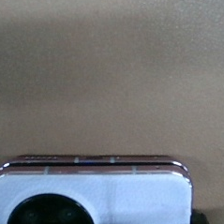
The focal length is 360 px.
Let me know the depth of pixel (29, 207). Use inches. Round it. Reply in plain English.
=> From the viewpoint of this photo, pixel (29, 207) is 5 inches away.
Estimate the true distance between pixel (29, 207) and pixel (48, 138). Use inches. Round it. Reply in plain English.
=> The estimated distance from pixel (48, 138) to pixel (29, 207) is 1 inch.
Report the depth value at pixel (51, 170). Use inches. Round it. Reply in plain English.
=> Pixel (51, 170) has a depth from the camera of 5 inches.
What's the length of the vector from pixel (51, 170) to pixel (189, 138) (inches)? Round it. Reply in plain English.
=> The direct distance between pixel (51, 170) and pixel (189, 138) works out to 2 inches.
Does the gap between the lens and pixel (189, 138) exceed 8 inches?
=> nope
